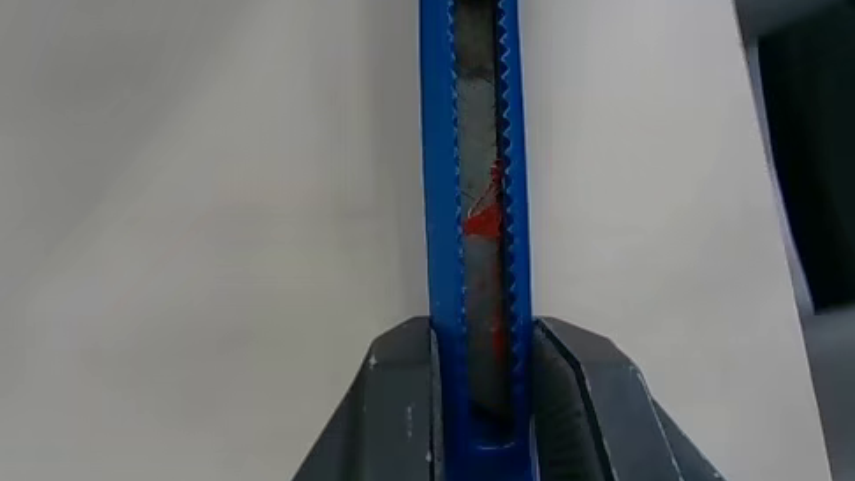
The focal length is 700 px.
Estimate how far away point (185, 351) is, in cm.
10.4
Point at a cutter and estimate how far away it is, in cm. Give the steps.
Location: (475, 182)
Opposite edges: (424, 200), (526, 196)
Size in the image = √((526 − 424)² + (200 − 196)²) = 102 px
Physical size ≈ 1.5 cm
Distance = focal length × physical size ÷ size in the image = 700 × 1.5 ÷ 102 = 10.3 cm
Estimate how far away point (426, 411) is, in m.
0.071
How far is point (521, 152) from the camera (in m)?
0.100
